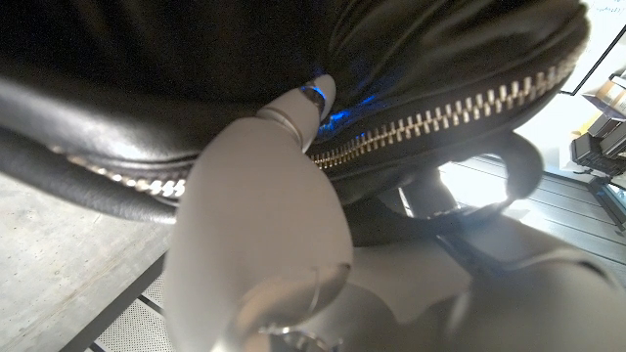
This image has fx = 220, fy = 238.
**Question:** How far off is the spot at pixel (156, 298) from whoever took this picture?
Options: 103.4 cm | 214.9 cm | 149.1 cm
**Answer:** 103.4 cm

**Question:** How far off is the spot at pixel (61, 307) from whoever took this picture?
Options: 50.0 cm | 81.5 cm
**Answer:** 81.5 cm

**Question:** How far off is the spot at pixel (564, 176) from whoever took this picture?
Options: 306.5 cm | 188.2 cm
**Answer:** 188.2 cm

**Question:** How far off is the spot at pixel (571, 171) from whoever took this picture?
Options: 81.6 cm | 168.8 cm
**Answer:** 168.8 cm

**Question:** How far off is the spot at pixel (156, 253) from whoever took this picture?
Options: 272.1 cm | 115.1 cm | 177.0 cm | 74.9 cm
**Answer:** 115.1 cm

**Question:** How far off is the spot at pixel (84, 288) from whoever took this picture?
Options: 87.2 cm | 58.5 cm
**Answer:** 87.2 cm

